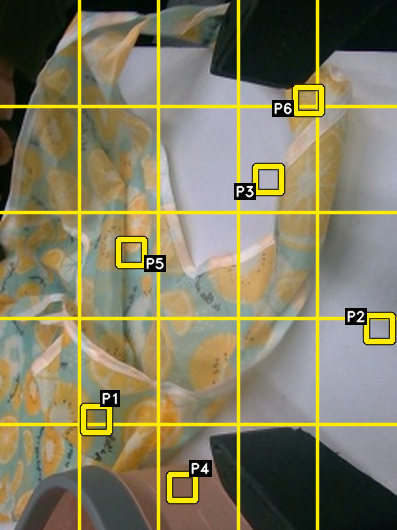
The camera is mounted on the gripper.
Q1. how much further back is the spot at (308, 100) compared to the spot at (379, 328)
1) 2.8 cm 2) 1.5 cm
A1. 1)

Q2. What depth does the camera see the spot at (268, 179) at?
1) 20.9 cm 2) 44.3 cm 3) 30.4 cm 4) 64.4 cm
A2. 1)

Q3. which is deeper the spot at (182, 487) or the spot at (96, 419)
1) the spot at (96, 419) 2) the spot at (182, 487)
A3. 1)

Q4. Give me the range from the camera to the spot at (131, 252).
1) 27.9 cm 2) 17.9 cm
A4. 1)

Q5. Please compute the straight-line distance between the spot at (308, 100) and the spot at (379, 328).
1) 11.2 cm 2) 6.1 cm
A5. 1)

